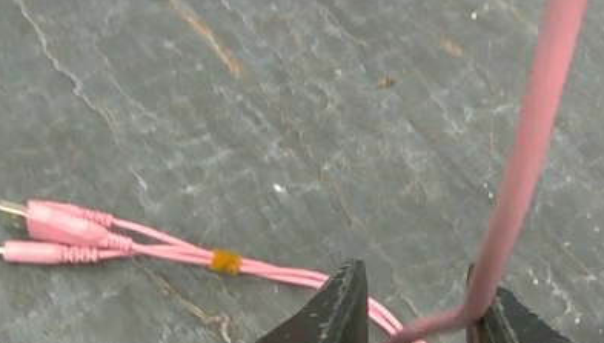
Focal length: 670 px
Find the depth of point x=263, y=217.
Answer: 33.4 centimeters.
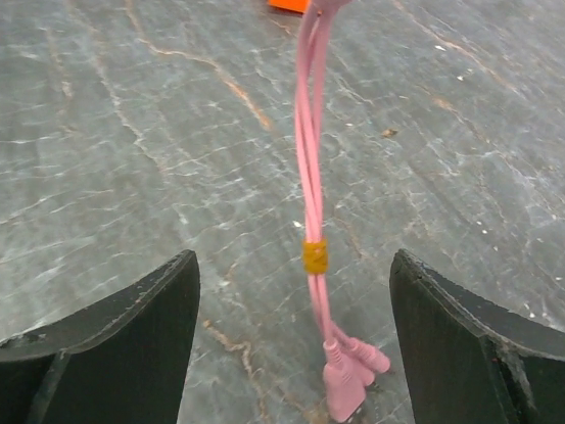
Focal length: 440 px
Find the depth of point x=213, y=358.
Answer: 20.2 centimeters.
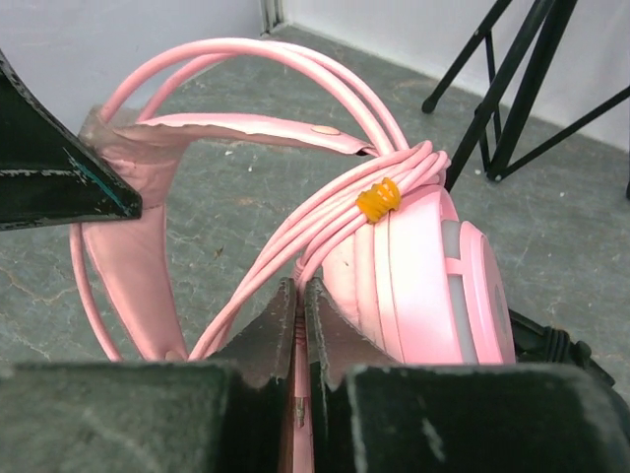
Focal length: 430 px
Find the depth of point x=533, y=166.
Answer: 53.6 centimeters.
